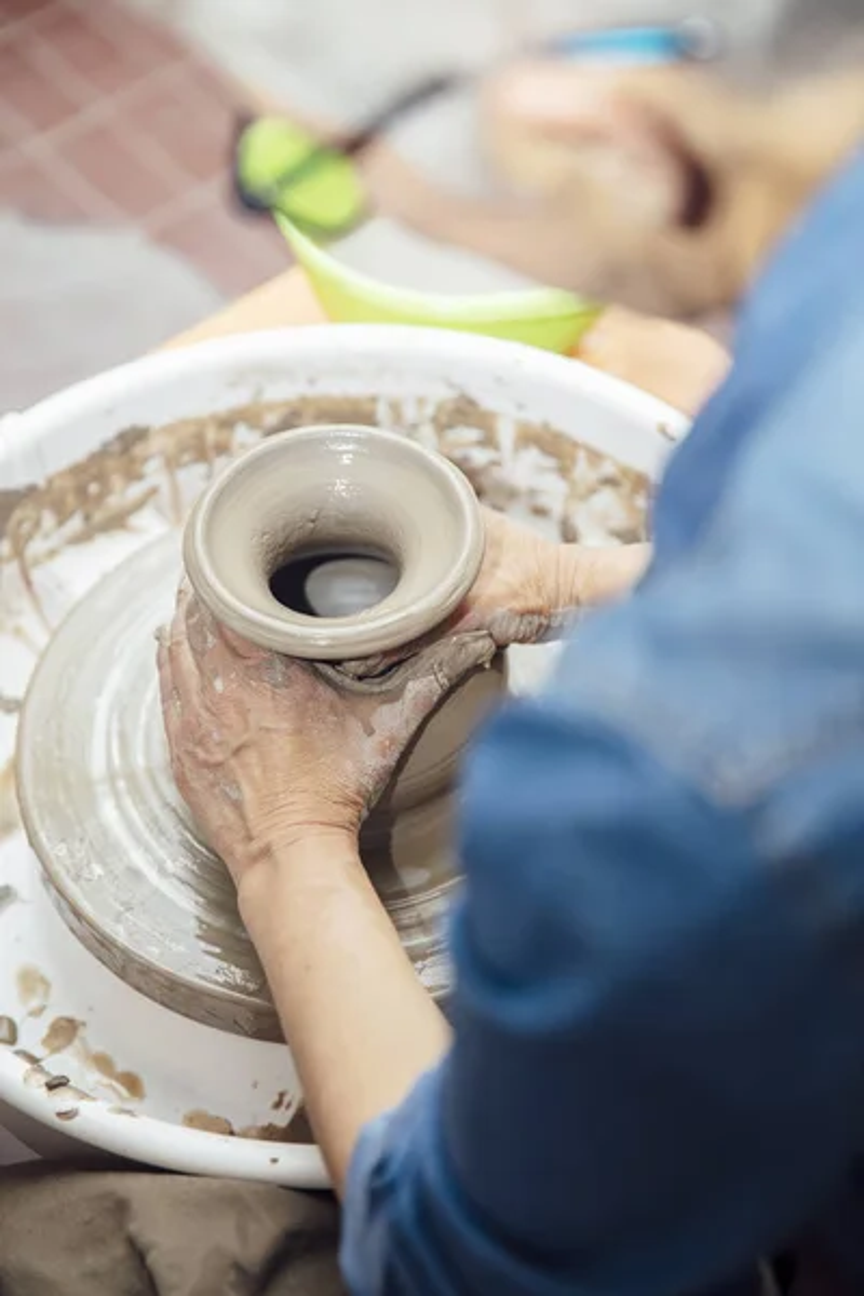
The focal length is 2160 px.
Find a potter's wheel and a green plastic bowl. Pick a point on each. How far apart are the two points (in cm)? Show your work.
Potter's wheel: pixel (152, 828), depth ≈ 119.2 cm
Green plastic bowl: pixel (441, 309), depth ≈ 136.0 cm
Offset across the image ≈ 35.1 cm
Depth offset = 136.0 − 119.2 = 16.8 cm
Total distance = √(offset across the image² + depth offset²) = √(35.1² + 16.8²) = 38.9 cm
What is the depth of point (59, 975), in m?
1.229
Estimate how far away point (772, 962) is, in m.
0.693
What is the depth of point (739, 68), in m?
0.733
